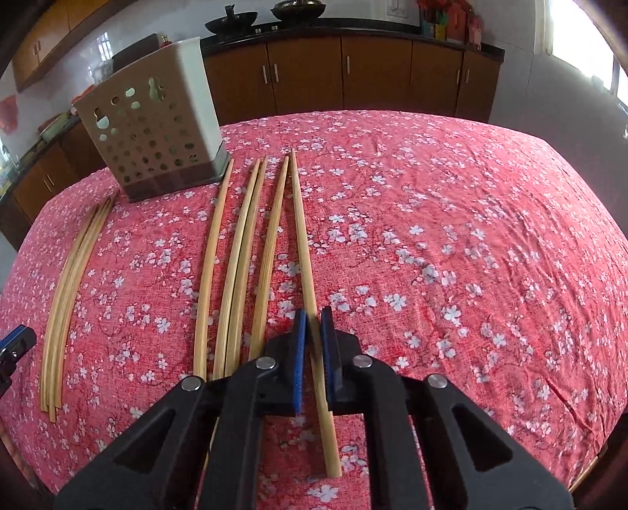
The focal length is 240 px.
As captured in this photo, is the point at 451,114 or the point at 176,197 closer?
the point at 176,197

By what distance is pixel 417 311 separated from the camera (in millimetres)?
126

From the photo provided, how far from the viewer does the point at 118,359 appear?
0.367 ft

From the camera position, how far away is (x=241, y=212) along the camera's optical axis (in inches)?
6.87

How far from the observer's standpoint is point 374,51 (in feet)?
2.968

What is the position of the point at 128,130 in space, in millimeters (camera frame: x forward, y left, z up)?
(148, 167, 113)

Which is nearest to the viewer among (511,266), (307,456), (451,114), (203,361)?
(307,456)

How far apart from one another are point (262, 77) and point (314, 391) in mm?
1322

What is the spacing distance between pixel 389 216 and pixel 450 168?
0.376 feet

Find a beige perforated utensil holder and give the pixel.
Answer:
(157,129)

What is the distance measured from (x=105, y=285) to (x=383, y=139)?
12.56 inches

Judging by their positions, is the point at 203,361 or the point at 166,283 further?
the point at 166,283

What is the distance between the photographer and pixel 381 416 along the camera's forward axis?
4.7cm

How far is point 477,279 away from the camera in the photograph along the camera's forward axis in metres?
0.134

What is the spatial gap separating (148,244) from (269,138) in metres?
0.180

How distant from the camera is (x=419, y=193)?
0.188 meters

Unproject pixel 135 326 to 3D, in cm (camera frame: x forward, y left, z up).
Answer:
(12.7, 12.1, -4.9)

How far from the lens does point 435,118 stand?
0.302m
